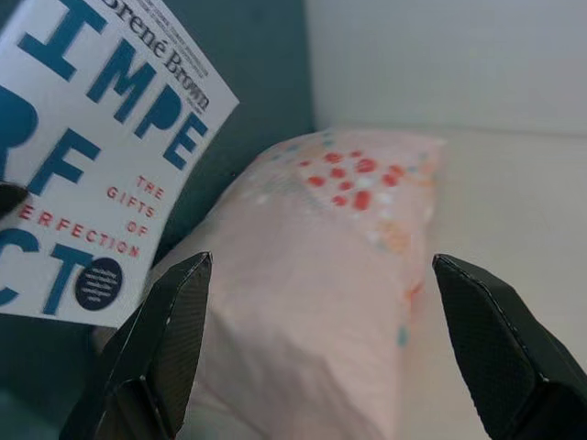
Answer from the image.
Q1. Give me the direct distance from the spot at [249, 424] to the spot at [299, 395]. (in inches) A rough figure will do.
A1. 4 in.

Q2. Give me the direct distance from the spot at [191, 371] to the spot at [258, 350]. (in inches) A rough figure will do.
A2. 12 in.

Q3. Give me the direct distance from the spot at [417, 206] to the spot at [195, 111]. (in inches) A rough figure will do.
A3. 16 in.

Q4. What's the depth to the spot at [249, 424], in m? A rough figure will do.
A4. 0.41 m.

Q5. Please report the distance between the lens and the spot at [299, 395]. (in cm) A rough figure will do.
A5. 36 cm.

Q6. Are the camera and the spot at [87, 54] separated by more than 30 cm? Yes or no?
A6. No.

